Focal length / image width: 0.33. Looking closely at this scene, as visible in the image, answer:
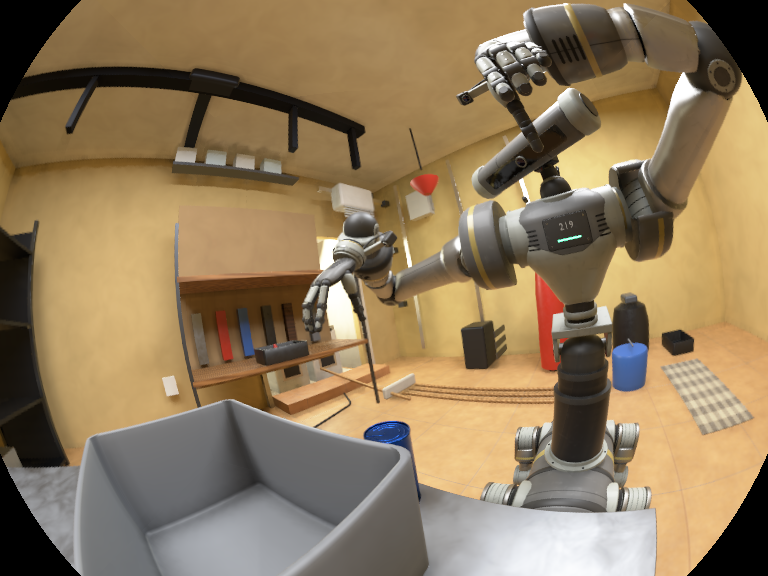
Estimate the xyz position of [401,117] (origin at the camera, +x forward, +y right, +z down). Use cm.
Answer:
(264.8, 21.9, -213.0)

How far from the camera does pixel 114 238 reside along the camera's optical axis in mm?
1592

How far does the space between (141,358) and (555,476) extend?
3.299 metres

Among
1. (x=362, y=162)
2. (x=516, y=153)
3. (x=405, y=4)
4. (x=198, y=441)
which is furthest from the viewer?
(x=362, y=162)

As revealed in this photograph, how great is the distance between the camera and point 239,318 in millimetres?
2164

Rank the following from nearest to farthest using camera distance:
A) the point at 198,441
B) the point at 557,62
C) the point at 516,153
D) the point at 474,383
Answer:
the point at 557,62 < the point at 198,441 < the point at 516,153 < the point at 474,383

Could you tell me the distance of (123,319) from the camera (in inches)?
63.99

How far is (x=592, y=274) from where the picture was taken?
36.6 centimetres

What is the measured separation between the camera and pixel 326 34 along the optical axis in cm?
128.2

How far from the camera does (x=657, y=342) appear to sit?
1.675 metres

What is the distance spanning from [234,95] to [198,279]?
1736mm

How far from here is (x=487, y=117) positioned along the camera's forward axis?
269.2cm

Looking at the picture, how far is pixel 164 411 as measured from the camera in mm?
1770

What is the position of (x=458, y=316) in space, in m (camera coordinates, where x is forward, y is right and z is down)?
(3.849, 1.177, 0.450)

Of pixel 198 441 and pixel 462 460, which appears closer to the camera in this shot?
pixel 198 441

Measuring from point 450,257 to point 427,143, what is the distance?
3.503m

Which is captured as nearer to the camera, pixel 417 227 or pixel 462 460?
pixel 462 460

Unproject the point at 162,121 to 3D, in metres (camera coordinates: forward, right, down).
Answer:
(1.494, -2.343, -1.761)

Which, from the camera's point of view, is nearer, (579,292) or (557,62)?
(557,62)

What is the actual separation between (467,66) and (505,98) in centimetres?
283.1

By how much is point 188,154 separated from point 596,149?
5107 mm

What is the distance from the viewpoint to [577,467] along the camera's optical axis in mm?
388

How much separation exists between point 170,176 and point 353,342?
3.078m
